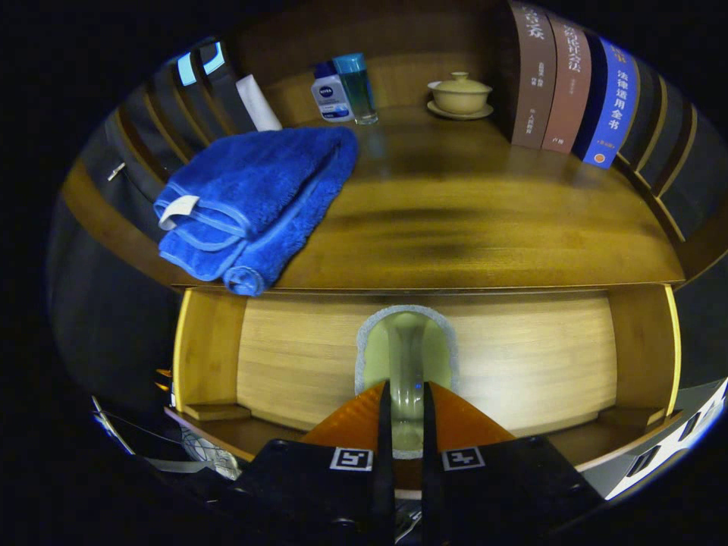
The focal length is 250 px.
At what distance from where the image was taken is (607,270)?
0.120 metres

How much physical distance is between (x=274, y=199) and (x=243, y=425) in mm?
273

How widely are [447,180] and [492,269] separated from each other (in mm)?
107

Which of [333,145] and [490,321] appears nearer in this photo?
[333,145]

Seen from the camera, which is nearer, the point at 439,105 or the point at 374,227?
the point at 374,227

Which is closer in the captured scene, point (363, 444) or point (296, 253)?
point (363, 444)

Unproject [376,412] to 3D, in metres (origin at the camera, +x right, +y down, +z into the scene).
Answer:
(0.003, 0.076, 0.101)

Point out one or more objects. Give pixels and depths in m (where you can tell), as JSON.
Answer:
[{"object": "saucer", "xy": [460, 114], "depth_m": 0.233}, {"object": "wooden countertop", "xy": [464, 227], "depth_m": 0.173}, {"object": "clear teal-capped bottle", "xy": [359, 87]}, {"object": "white bottle", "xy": [330, 92]}, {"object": "drawer", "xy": [525, 356], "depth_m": 0.192}, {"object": "folded blue towel", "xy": [259, 197], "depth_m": 0.170}]

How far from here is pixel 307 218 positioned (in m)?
0.198

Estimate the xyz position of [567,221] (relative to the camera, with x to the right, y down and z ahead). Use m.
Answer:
(0.164, -0.053, 0.150)

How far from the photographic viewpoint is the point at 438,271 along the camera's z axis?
0.530 feet

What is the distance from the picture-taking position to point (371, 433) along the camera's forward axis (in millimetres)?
81

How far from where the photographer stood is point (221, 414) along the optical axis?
0.212 metres

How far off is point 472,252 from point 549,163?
0.170m

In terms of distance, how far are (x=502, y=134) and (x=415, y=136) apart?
0.108m

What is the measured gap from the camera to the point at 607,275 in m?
0.119

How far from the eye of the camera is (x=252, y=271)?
0.169 m

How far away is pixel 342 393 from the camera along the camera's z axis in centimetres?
23.3
